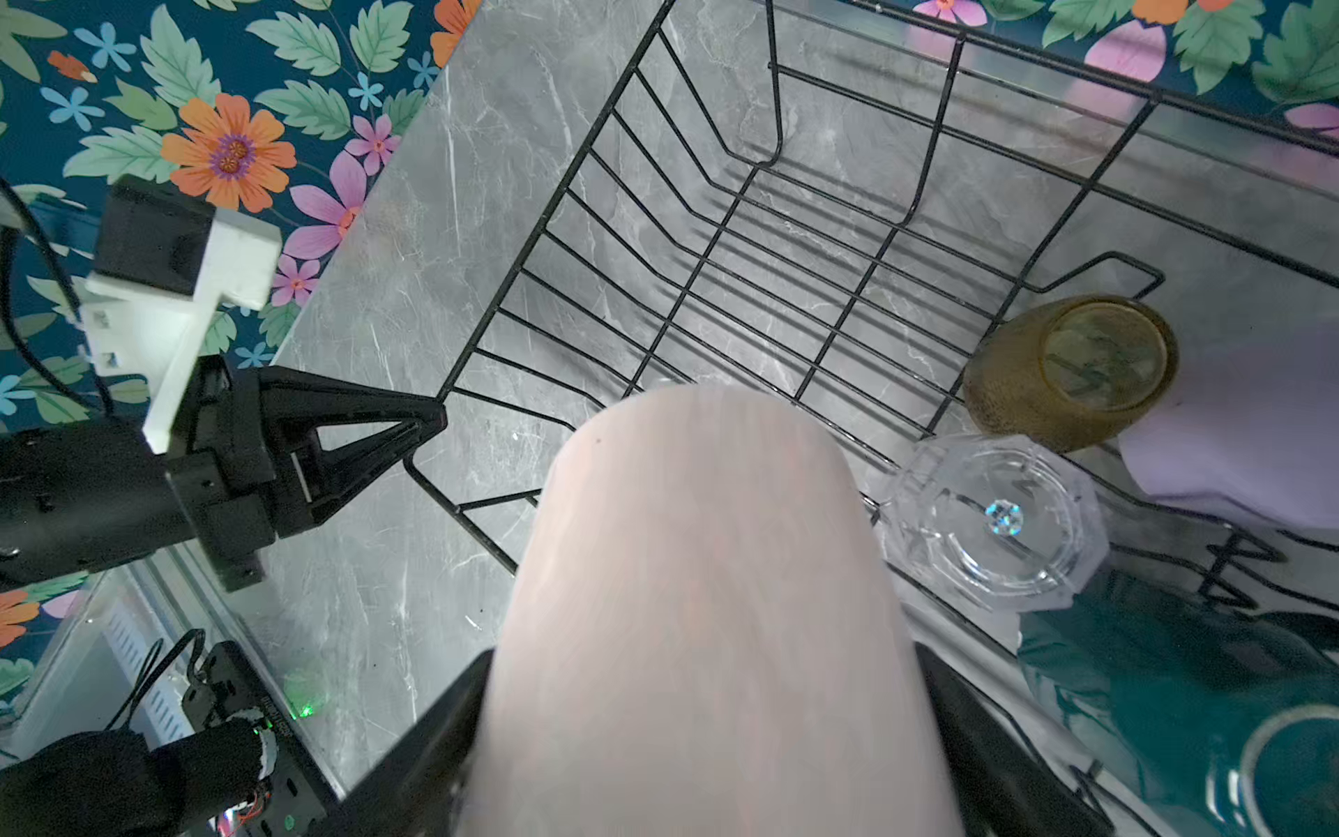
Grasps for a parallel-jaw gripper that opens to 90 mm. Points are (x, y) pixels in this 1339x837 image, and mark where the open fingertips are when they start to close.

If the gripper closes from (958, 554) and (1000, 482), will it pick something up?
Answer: No

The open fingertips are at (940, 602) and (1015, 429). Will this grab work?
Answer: Yes

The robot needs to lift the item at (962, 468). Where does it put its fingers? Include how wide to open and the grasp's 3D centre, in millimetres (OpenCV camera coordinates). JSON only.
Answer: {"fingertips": [[965, 624], [990, 416]], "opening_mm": 90, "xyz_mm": [127, 50, 216]}

